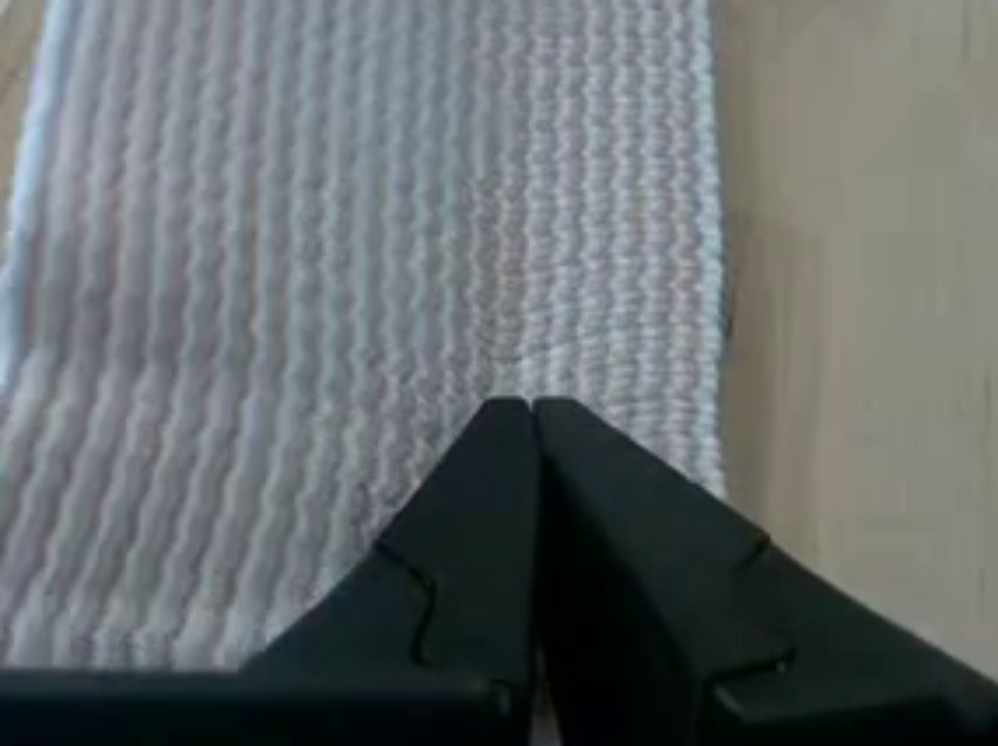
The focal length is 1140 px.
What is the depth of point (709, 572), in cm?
7.0
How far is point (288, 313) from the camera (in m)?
0.111
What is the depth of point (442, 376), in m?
0.113
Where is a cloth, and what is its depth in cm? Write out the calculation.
Location: (362, 204)
Edges: (24, 135), (710, 147)
Size in the image = √((710 - 24)² + (147 - 135)²) = 686 px
Physical size ≈ 7.6 cm
Distance from the camera = focal length × physical size / size in the image = 1140 × 7.6 / 686 = 12.6 cm
